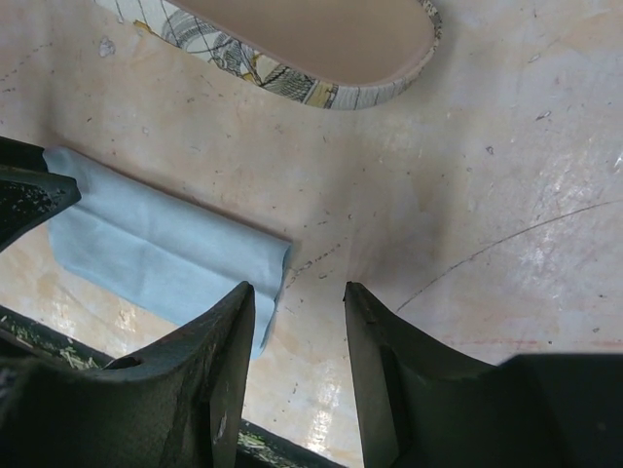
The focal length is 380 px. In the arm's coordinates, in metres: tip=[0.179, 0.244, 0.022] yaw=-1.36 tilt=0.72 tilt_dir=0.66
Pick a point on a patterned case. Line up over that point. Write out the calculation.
Patterned case: pixel (173, 24)
Where the gripper would land: (313, 278)
Gap right in the image ≈ -0.019 m
Gap up in the image ≈ 0.084 m
Image right, in the arm's axes = (cos(yaw), sin(yaw)) = (cos(-1.36), sin(-1.36)) = (0.209, -0.978)
Image up, in the arm's axes = (-sin(yaw), cos(yaw)) = (0.978, 0.209)
Move = gap right × image right + gap up × image up = -0.019 × (0.209, -0.978) + 0.084 × (0.978, 0.209) = (0.078, 0.036) m
Target = tip + move = (0.179, 0.244) + (0.078, 0.036) = (0.257, 0.280) m
Distance to move = √(0.078² + 0.036²) = 0.086 m
Lined up to begin with (within 0.02 m)? 0.086 ≥ 0.02, so no
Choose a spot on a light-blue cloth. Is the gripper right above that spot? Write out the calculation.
Light-blue cloth: pixel (167, 253)
Where the gripper would land: (313, 278)
Gap right in the image ≈ -0.073 m
Gap up in the image ≈ 0.003 m
Image right, in the arm's axes = (cos(yaw), sin(yaw)) = (cos(-1.36), sin(-1.36)) = (0.209, -0.978)
Image up, in the arm's axes = (-sin(yaw), cos(yaw)) = (0.978, 0.209)
Move = gap right × image right + gap up × image up = -0.073 × (0.209, -0.978) + 0.003 × (0.978, 0.209) = (-0.012, 0.072) m
Target = tip + move = (0.179, 0.244) + (-0.012, 0.072) = (0.167, 0.316) m
Distance to move = √((-0.012)² + 0.072²) = 0.073 m
Lined up (within 0.02 m)? 0.073 ≥ 0.02, so no
